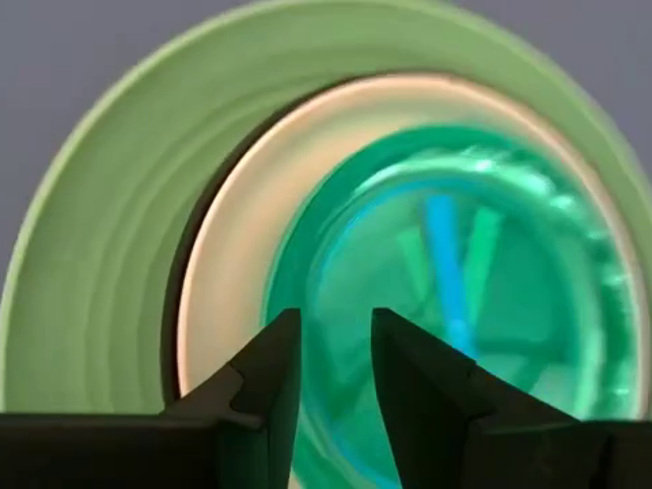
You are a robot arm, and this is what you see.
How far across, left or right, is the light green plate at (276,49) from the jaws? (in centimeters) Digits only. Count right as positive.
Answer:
-1.7
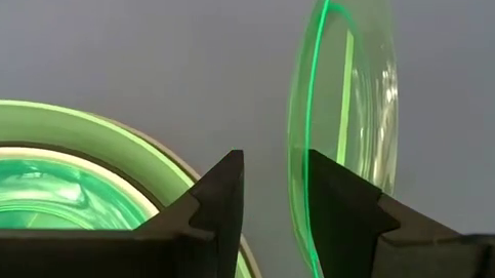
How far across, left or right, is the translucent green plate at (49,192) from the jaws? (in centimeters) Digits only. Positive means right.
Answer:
-9.9
